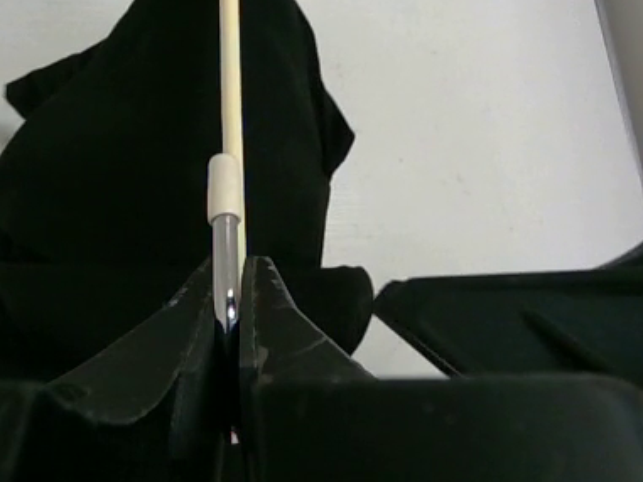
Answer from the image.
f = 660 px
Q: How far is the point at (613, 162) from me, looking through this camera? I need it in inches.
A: That's 26.9 in.
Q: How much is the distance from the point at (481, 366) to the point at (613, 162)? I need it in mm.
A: It comes to 571 mm.
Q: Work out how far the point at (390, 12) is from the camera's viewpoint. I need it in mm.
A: The depth is 596 mm.
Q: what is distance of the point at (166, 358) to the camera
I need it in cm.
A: Around 8.7 cm.
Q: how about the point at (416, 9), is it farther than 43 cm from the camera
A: Yep.
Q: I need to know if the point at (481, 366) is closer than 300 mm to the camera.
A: Yep.
